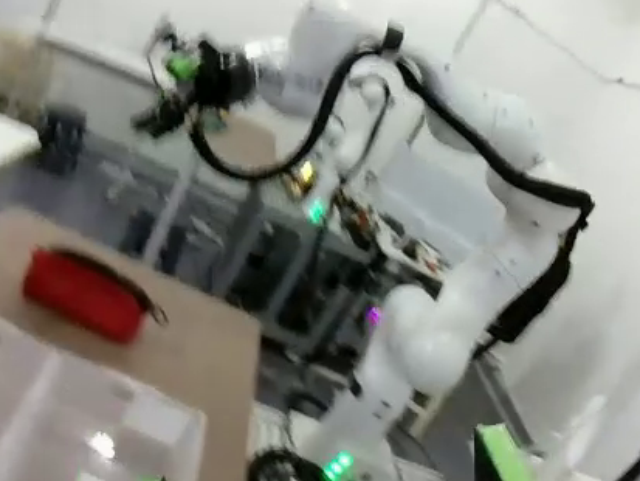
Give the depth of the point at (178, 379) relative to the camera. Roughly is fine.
87 centimetres
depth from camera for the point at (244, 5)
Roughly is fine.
409 centimetres
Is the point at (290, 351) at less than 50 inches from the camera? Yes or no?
No
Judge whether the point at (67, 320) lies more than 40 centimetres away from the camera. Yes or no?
Yes
